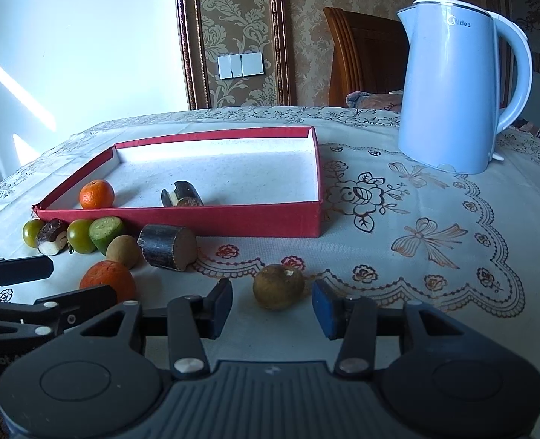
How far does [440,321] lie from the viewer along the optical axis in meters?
0.07

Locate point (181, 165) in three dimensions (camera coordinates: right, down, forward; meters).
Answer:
(-0.123, -0.075, 0.370)

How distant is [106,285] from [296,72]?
1189mm

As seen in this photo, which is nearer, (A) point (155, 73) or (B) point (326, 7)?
(A) point (155, 73)

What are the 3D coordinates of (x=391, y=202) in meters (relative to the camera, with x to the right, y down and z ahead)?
(0.120, -0.017, 0.259)

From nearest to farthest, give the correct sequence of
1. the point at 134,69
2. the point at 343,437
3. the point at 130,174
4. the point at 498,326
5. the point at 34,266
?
the point at 343,437 < the point at 498,326 < the point at 34,266 < the point at 130,174 < the point at 134,69

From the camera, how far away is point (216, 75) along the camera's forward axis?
0.93 meters

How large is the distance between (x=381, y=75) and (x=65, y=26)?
1.38 m

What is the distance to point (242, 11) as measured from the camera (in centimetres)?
83.5

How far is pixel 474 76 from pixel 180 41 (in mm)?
913

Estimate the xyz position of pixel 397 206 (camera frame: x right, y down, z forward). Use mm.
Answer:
(123, -12, 252)

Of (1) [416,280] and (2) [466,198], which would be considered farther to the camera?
(2) [466,198]

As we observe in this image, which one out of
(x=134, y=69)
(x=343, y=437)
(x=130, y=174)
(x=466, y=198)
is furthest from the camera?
(x=134, y=69)

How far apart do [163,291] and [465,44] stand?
0.41 metres

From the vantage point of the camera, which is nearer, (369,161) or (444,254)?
(444,254)

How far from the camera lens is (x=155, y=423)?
0.04m

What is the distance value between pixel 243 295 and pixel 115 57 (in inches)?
40.38

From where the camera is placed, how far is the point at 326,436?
3.7 centimetres

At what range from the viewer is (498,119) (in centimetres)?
28.0

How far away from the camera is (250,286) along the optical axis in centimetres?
18.7

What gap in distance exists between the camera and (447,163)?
31.0cm

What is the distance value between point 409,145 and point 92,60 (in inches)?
41.19

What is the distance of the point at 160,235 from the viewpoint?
19.2 cm
